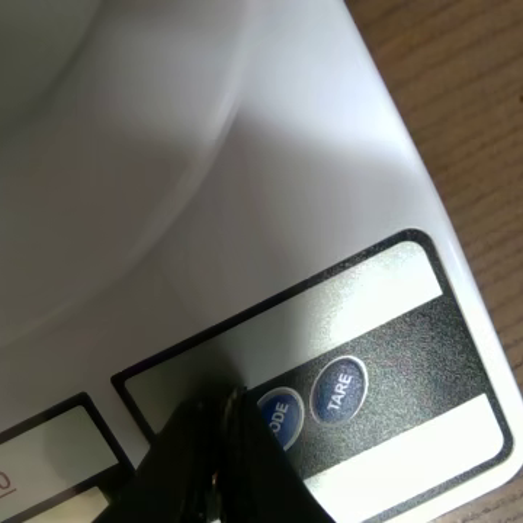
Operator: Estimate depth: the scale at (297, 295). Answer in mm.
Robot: 93 millimetres
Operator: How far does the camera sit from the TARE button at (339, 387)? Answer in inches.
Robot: 3.8 inches
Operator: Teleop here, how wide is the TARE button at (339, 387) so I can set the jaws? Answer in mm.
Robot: 11 millimetres
